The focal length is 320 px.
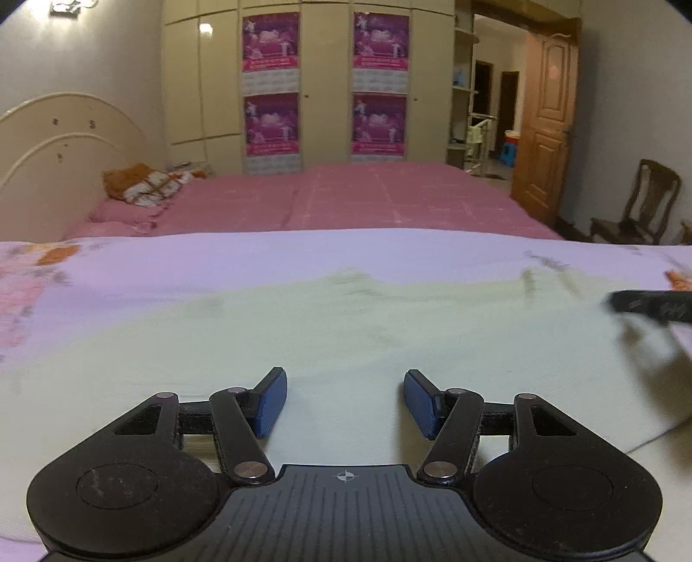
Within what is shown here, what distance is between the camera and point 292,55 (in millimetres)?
1712

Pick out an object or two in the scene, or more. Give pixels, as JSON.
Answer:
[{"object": "floral sheet", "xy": [129, 263]}]

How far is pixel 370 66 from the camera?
1.813 m

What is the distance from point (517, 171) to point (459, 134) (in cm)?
97.8

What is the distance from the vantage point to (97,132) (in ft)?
3.446

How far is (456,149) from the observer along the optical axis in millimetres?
2463

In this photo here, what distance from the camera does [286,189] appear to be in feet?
4.754

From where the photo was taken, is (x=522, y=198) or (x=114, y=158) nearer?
(x=114, y=158)

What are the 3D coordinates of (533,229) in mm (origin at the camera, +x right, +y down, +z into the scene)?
(687, -264, 1035)

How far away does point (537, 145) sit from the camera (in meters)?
2.515

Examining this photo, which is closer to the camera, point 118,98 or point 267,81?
point 118,98

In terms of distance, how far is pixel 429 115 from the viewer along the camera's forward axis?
2073mm

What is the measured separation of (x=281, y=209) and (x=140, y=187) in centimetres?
78.5

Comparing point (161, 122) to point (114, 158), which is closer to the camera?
point (114, 158)

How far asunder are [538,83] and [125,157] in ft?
11.320

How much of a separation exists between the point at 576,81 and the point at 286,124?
2.360 m

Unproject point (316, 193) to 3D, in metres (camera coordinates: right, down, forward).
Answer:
(-0.116, -0.427, 1.232)

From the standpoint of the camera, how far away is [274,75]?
178.3 centimetres
